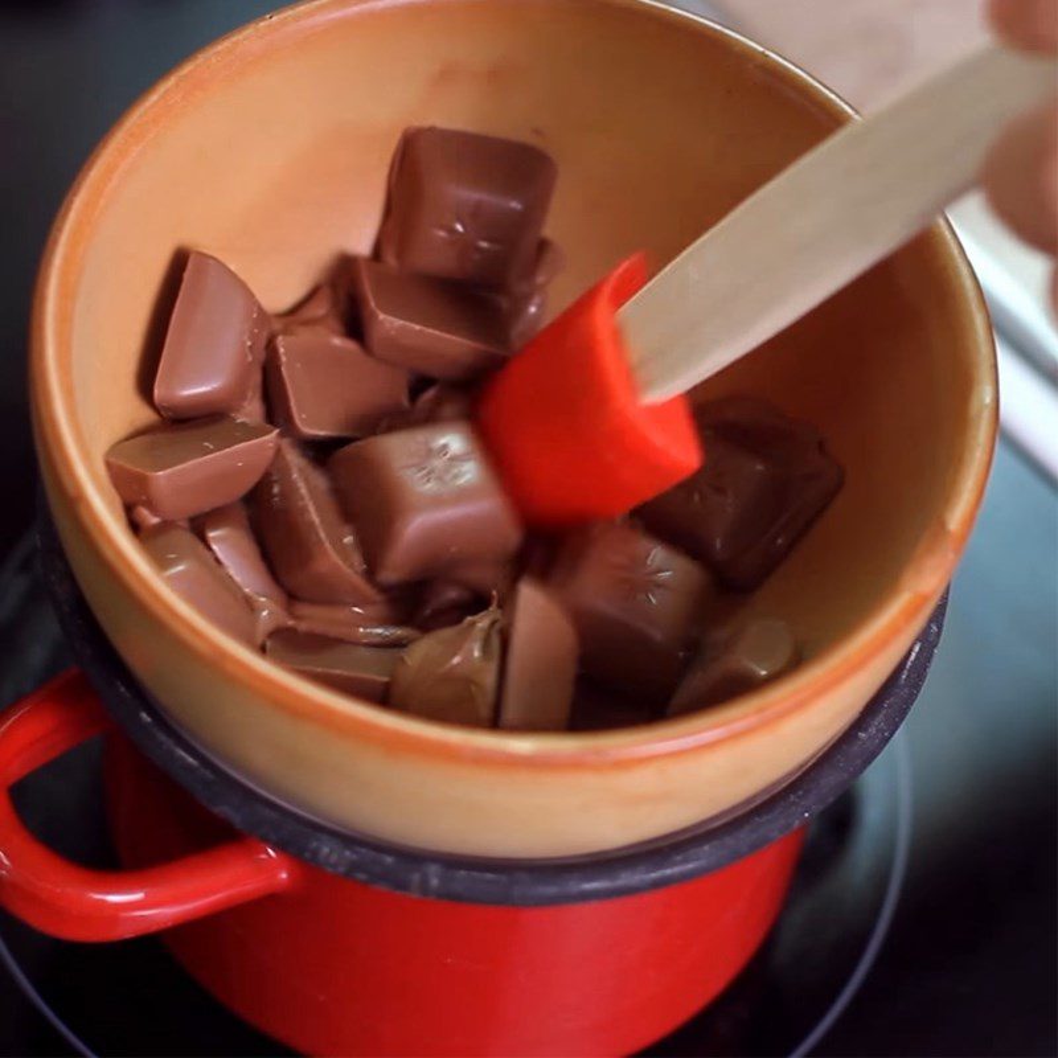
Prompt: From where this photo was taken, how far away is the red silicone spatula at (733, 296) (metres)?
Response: Around 0.413 m

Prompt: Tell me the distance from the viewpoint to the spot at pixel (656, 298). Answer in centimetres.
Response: Around 42.9 cm

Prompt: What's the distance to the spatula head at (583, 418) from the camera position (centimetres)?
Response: Around 44.2 cm

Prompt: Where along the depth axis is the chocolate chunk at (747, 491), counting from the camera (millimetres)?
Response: Around 458 mm

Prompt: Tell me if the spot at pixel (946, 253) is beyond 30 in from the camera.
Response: No

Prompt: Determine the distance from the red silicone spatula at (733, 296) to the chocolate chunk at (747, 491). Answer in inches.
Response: Around 2.2 in

